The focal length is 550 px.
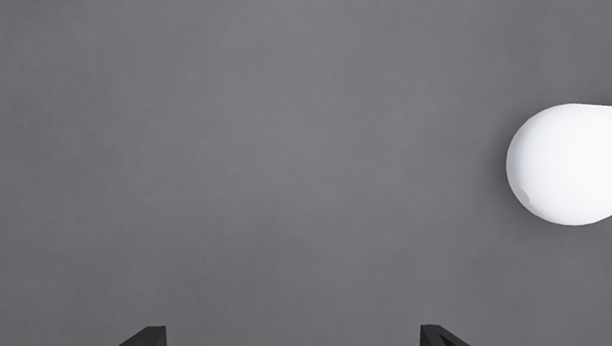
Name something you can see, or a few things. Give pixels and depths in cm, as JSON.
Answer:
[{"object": "bulb", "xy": [564, 163], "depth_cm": 24.2}]

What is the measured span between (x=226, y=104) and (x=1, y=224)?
11.2 centimetres

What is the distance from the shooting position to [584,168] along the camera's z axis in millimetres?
239

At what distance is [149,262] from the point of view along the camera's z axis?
257 millimetres

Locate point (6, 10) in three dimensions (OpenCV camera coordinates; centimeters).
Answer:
(-12.8, -7.0, 23.6)

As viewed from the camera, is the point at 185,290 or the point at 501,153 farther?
the point at 501,153

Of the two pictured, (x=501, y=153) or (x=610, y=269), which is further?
(x=610, y=269)

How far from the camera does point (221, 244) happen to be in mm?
263

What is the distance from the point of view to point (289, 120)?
26.6 centimetres

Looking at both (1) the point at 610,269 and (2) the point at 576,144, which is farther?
(1) the point at 610,269

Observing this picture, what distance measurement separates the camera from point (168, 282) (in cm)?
25.9

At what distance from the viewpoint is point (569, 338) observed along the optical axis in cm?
30.9

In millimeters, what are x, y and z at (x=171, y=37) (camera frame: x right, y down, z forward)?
(-61, -62, 251)

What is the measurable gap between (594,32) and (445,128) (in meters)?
0.101

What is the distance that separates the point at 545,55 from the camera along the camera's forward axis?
11.52 inches

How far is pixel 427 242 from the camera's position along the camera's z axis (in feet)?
0.938

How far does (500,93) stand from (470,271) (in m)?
0.095

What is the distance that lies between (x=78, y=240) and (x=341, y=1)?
0.166m
